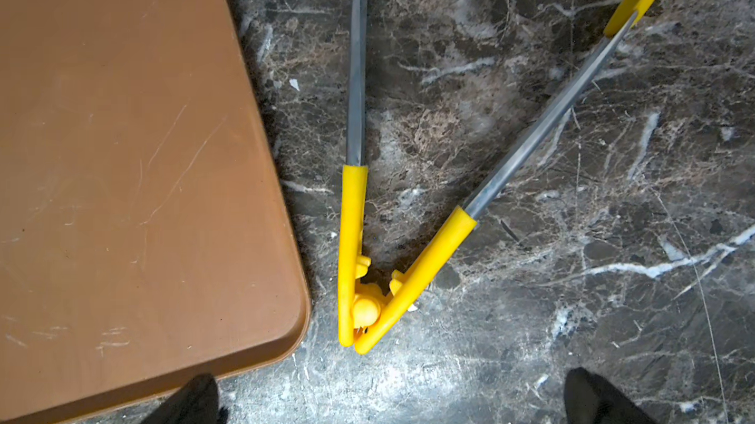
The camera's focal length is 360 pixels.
Q: What side-to-side motion aligns the claw with the brown tray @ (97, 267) (inches)?
A: 7.9 in to the left
Q: How far past the fingertips, in the pointing direction, is the brown tray (inches)?
A: ~5.0 in
